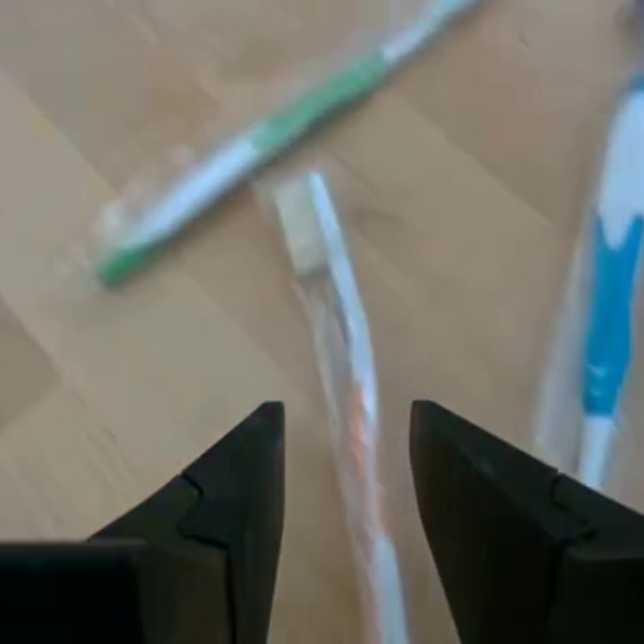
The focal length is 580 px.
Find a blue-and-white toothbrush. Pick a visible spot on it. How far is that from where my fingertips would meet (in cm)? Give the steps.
Where the fingertips would meet: pixel (345, 422), depth ≈ 10.9 cm
Blue-and-white toothbrush: pixel (621, 206), depth ≈ 16.9 cm
Ahead = object depth - fingertip depth = 16.9 - 10.9 = 6.0 cm
Right of the fingertips ≈ 8.7 cm
Down from the fingertips ≈ -5.3 cm
Total distance = sqrt(ahead^2 + right^2 + down^2) = sqrt(6.0^2 + 8.7^2 + (-5.3)^2) = 11.8 cm
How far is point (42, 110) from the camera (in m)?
0.195
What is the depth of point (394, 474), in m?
0.146
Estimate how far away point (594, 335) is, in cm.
15.7
